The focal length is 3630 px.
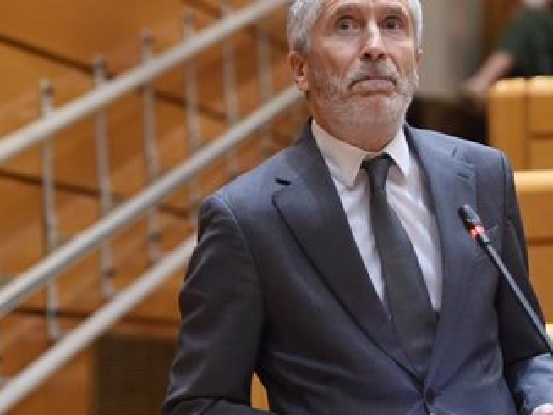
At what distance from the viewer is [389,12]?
8.80 feet

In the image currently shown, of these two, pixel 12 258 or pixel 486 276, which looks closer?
pixel 486 276

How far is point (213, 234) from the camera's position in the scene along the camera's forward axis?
2.61 metres

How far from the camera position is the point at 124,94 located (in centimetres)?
601

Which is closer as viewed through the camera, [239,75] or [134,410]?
[134,410]

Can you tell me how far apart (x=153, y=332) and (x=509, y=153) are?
93 centimetres

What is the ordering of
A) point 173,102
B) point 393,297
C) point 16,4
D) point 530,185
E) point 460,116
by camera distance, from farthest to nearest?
point 460,116 → point 173,102 → point 16,4 → point 530,185 → point 393,297

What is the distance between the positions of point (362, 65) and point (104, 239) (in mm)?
2866

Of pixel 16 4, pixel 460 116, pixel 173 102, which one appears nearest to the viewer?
pixel 16 4

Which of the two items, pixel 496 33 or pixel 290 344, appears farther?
pixel 496 33

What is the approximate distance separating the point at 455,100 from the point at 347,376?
7.23 m

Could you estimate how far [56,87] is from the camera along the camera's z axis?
5958 mm

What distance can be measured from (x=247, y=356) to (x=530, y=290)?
9.4 inches

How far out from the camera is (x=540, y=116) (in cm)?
588

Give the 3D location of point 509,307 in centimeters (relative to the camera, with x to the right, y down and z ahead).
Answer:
(17, 7, 270)

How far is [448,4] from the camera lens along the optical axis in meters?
9.74

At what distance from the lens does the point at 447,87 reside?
962 centimetres

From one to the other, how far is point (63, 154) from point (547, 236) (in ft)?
4.44

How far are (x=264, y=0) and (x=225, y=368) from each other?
5015mm

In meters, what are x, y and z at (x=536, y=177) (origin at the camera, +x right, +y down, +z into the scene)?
(0.35, -0.04, 4.90)

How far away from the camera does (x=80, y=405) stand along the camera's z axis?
602cm

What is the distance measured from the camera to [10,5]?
5.74m

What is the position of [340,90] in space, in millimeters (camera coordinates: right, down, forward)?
(47, -85, 2653)
